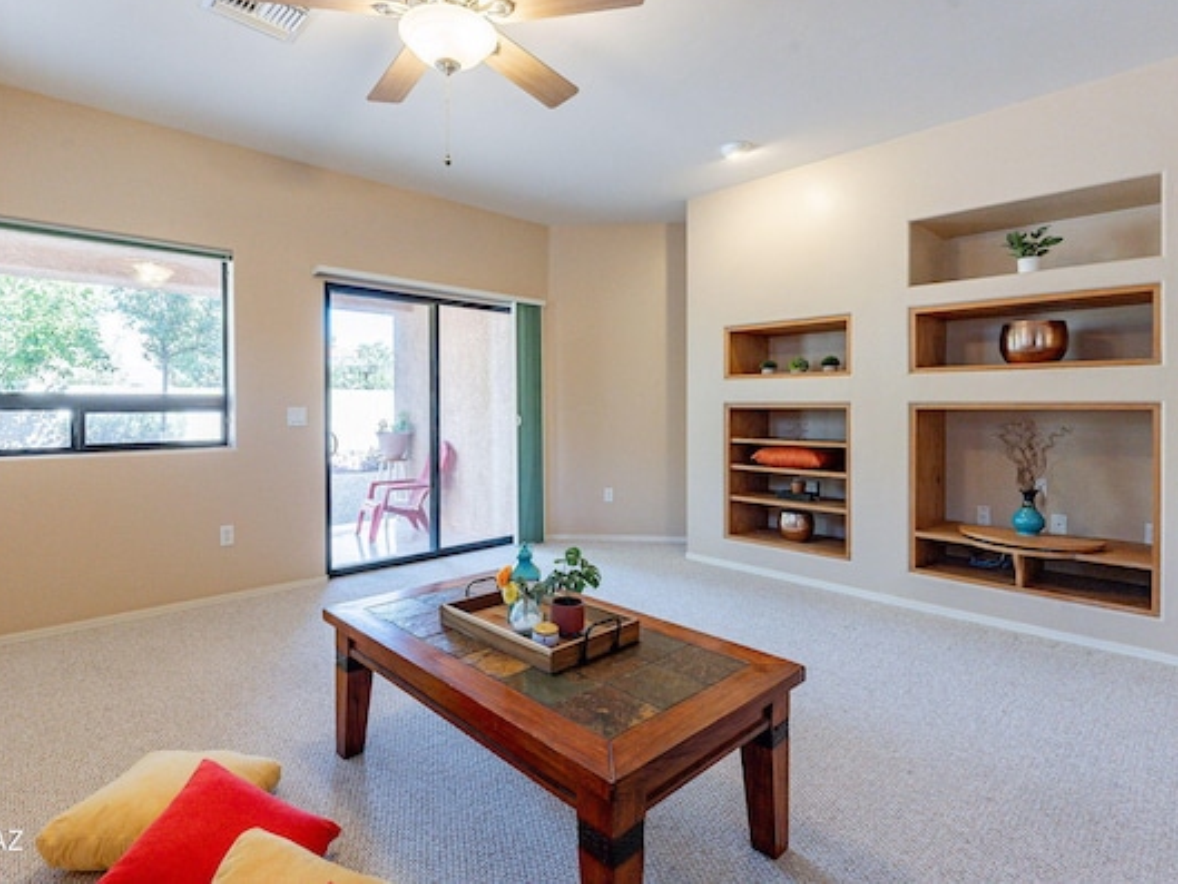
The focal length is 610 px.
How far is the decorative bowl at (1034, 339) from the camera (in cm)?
318.9
